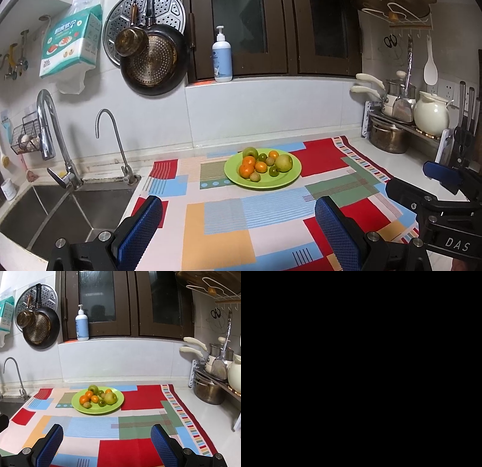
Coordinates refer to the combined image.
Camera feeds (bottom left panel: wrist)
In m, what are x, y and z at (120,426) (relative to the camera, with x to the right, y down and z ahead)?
(0.004, 0.181, 0.365)

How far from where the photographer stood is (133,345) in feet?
1.96

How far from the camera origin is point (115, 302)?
0.59 m

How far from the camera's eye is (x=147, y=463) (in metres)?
0.23

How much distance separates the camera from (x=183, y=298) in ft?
1.95

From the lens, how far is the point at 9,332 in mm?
470

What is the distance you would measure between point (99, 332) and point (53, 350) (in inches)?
10.06

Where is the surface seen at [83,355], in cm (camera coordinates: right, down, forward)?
(-17.8, -6.8, 59.5)

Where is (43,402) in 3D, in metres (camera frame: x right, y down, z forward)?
(-0.357, 0.148, 0.486)

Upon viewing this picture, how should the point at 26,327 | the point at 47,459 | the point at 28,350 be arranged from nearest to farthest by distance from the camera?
the point at 47,459
the point at 26,327
the point at 28,350

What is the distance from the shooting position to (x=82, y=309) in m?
0.55

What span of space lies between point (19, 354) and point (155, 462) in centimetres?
81.7

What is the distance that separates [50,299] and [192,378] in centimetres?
85.4

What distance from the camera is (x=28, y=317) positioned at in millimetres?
429

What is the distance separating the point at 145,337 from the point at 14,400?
32.70 inches

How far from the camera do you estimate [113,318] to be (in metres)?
0.62

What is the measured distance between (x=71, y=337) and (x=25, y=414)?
0.45 metres

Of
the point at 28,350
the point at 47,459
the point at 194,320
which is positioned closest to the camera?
the point at 47,459

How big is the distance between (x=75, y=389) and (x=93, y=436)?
331 millimetres

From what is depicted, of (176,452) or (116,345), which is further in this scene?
(116,345)

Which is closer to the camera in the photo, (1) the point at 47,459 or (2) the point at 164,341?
(1) the point at 47,459

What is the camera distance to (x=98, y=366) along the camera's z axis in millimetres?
616
